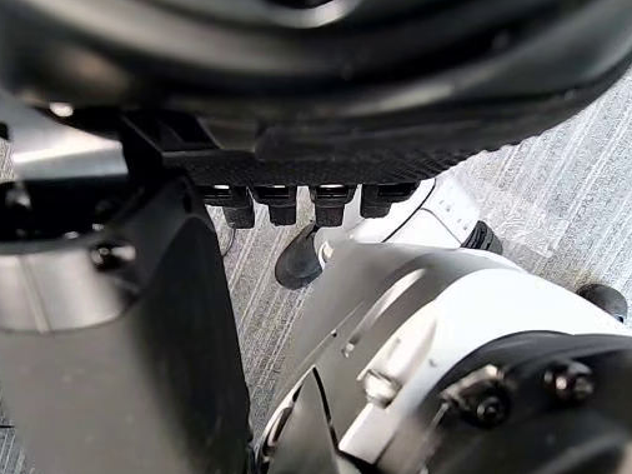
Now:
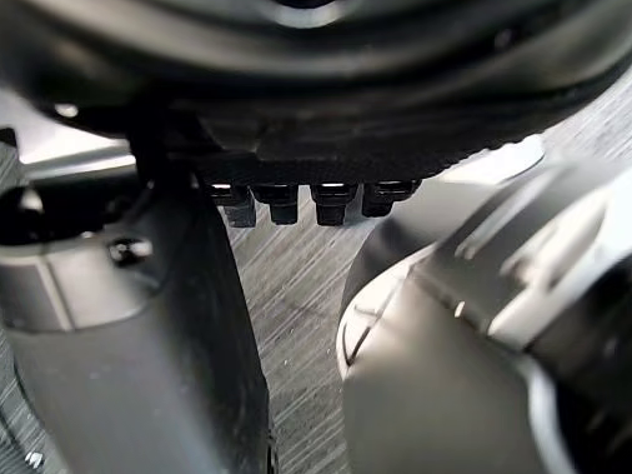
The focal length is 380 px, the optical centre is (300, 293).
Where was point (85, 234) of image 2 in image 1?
on the gripper
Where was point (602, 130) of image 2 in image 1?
hidden
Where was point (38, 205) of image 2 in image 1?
on the gripper
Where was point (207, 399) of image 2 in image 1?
on the gripper
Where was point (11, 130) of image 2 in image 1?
on the gripper
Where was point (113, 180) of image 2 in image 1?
on the gripper
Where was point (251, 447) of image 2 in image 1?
on the gripper
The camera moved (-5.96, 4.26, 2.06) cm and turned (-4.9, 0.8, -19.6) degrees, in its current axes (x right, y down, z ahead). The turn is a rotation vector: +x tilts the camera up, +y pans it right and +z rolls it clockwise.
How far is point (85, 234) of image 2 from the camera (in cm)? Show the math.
Match in image 1: it moves with the camera, so can't triangulate
Depth by eye ≈ 4.2 cm
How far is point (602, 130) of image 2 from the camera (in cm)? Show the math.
Match in image 1: hidden, so can't triangulate
Depth by eye ≈ 50.4 cm
